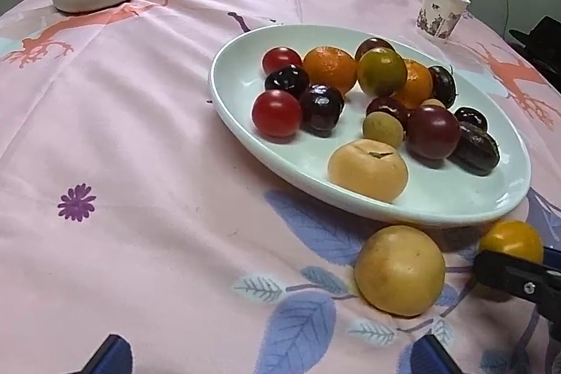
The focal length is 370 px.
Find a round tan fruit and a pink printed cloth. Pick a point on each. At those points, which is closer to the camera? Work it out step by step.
Round tan fruit: at (401, 267), depth ≈ 16.2 cm
Pink printed cloth: at (61, 190), depth ≈ 19.8 cm
Compare the depths: 16.2 < 19.8
Closer: round tan fruit
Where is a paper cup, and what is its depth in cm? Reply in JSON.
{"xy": [441, 12], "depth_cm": 41.6}
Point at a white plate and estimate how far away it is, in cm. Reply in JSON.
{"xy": [451, 196], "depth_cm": 22.9}
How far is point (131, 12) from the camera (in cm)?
38.4
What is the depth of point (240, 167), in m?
0.23
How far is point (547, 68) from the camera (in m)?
0.92
